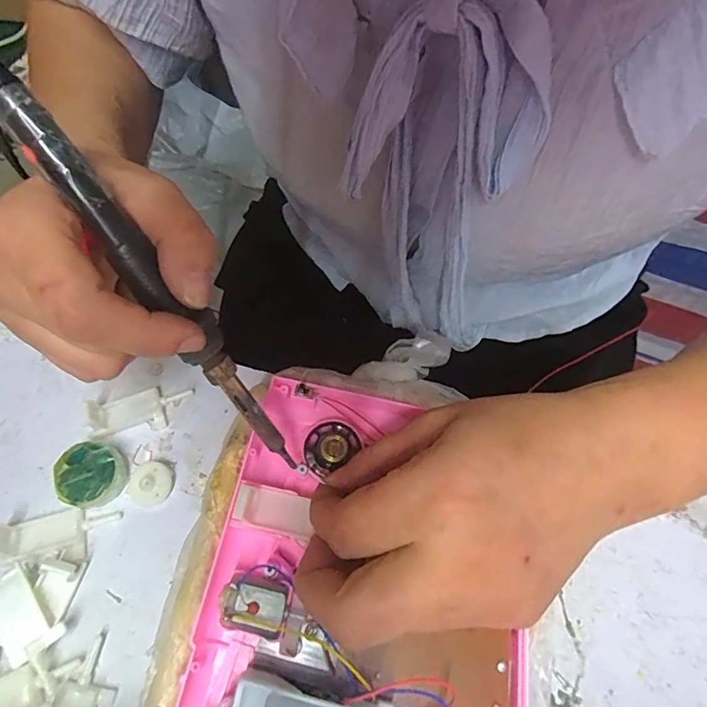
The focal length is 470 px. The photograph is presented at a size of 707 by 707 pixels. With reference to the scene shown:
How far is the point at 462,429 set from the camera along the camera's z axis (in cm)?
17.8

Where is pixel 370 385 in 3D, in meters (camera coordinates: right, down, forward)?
(0.008, 0.016, 0.249)

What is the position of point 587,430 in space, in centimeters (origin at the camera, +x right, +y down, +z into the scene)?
(8.8, 2.9, 18.5)

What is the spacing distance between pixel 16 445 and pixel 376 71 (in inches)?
10.68

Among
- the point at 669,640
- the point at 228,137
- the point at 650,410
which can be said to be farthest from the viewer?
the point at 228,137

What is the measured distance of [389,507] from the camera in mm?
168

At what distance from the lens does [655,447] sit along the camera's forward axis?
0.187 metres

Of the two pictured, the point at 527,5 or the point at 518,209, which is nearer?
the point at 527,5

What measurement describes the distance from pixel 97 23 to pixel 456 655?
39.9 centimetres

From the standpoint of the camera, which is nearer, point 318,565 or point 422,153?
point 318,565

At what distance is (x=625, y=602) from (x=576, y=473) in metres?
0.122

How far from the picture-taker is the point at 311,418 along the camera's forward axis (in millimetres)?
244

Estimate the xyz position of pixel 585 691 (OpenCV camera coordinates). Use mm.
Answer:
(106, 156, 233)

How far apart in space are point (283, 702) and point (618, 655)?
17.1cm

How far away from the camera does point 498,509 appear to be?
164 millimetres

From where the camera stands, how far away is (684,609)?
252mm

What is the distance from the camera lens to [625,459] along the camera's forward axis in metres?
0.184

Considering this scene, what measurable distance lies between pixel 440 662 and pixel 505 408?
0.106m

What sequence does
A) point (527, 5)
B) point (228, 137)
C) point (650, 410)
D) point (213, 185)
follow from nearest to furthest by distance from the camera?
point (527, 5) < point (650, 410) < point (213, 185) < point (228, 137)

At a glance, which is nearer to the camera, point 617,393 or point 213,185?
point 617,393

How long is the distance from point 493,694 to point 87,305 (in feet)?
0.692

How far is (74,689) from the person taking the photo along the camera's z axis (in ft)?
0.691

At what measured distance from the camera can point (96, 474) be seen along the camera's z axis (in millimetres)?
239
